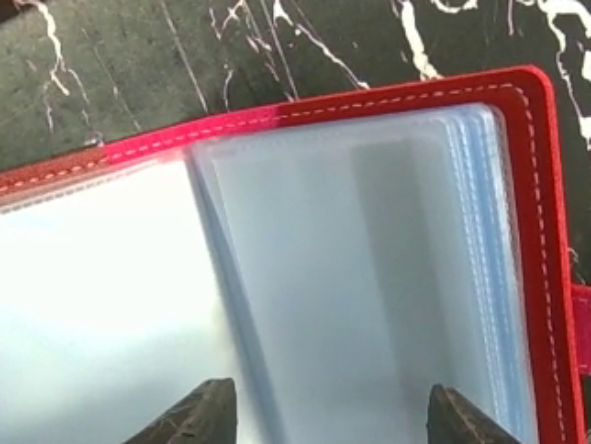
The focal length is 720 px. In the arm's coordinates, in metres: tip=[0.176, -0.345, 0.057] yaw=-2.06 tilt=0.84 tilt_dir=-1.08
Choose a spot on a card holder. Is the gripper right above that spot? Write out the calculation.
Card holder: at (316, 272)
Spot straight below the gripper: (277, 373)
Gap right in the image ~ 0.003 m
Gap up in the image ~ 0.026 m
Image right, in the arm's axes = (cos(yaw), sin(yaw)) = (cos(-2.06), sin(-2.06)) = (-0.470, -0.883)
Image up, in the arm's axes = (-sin(yaw), cos(yaw)) = (0.883, -0.470)
Move = gap right * image right + gap up * image up = 0.003 * (-0.470, -0.883) + 0.026 * (0.883, -0.470) = (0.022, -0.015) m
New position = tip + move = (0.176, -0.345) + (0.022, -0.015) = (0.198, -0.360) m
Length of the move = sqrt(0.022**2 + (-0.015)**2) = 0.027 m
Lined up (within 0.02 m)? 0.027 >= 0.02, so no
